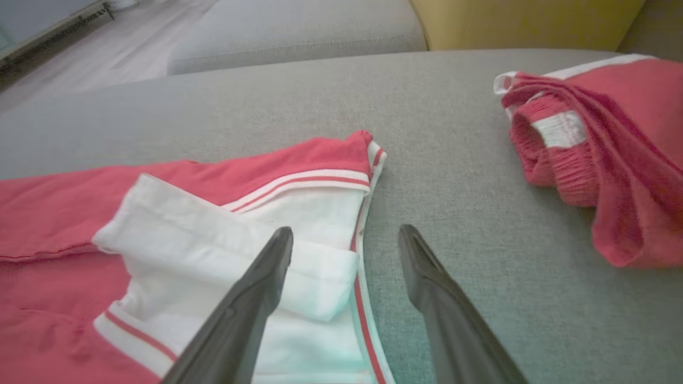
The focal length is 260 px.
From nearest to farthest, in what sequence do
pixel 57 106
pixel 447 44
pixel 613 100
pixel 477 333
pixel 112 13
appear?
pixel 477 333
pixel 613 100
pixel 57 106
pixel 447 44
pixel 112 13

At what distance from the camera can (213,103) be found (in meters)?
0.285

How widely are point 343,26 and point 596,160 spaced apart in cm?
51.3

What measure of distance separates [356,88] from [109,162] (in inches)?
9.77

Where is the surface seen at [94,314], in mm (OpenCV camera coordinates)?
(-148, 61, 152)

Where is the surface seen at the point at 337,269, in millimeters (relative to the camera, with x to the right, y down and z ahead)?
(-2, 29, 139)

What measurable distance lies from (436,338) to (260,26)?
641 millimetres

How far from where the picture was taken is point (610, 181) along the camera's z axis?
0.125m

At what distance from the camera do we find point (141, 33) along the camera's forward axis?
1.829 m

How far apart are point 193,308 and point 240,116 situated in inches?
7.34

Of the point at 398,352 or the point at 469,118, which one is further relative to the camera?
the point at 469,118

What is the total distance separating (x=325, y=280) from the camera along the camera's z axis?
0.137 meters

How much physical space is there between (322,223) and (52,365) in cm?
16.9

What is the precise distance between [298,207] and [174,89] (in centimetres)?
29.5

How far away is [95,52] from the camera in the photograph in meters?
1.698

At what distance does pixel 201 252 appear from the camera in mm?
137

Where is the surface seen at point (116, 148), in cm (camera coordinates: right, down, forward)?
(-22.0, -6.3, 24.9)

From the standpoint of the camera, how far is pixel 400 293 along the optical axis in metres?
0.146

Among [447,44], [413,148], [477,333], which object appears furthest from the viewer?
[447,44]

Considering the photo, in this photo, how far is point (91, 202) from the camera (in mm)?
187

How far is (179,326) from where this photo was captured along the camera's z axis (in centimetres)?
14.7

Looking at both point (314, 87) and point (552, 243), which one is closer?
point (552, 243)

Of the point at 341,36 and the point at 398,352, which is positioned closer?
the point at 398,352
